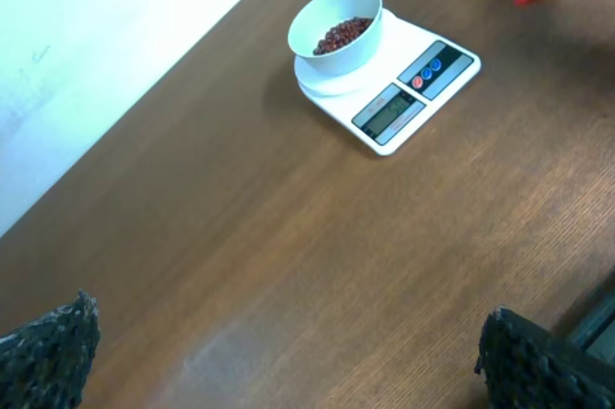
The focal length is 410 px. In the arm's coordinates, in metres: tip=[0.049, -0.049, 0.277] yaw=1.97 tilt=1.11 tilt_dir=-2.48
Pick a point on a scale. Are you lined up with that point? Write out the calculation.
Scale: pixel (381, 99)
Where the gripper would land if lowered vertically: below the picture
Error right in the picture ~ -0.027 m
Error up in the picture ~ 0.320 m
Picture right, in the arm's axes = (cos(yaw), sin(yaw)) = (cos(1.97), sin(1.97)) = (-0.389, 0.921)
Picture up, in the arm's axes = (-sin(yaw), cos(yaw)) = (-0.921, -0.389)
Move = error right * picture right + error up * picture up = -0.027 * (-0.389, 0.921) + 0.320 * (-0.921, -0.389) = (-0.284, -0.149) m
New position = tip + move = (0.049, -0.049) + (-0.284, -0.149) = (-0.235, -0.198) m
Distance to move = sqrt((-0.284)**2 + (-0.149)**2) = 0.321 m
Lined up (within 0.02 m)? 0.321 >= 0.02, so no
